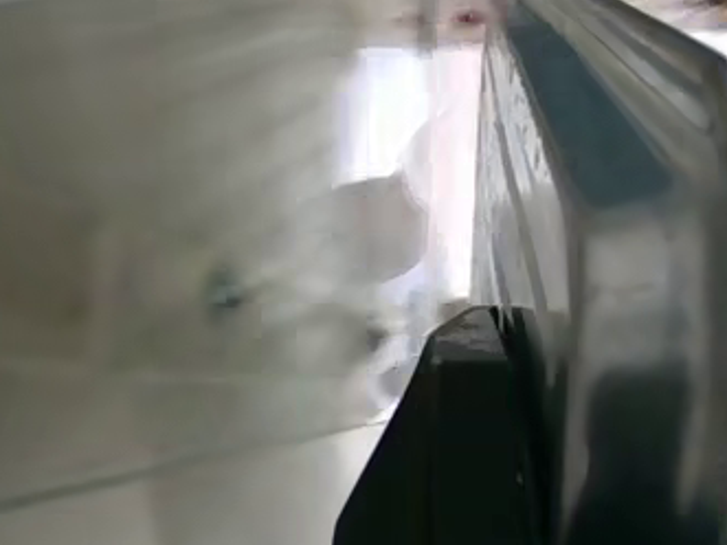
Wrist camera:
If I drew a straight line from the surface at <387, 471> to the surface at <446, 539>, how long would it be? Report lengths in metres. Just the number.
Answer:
0.008
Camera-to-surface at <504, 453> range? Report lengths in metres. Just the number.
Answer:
0.066
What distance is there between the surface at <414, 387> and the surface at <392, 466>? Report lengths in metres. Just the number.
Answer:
0.009
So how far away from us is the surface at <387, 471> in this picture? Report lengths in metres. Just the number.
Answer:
0.068
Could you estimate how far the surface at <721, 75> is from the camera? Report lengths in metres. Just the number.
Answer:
0.063
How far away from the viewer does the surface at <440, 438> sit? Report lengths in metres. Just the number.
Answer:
0.069
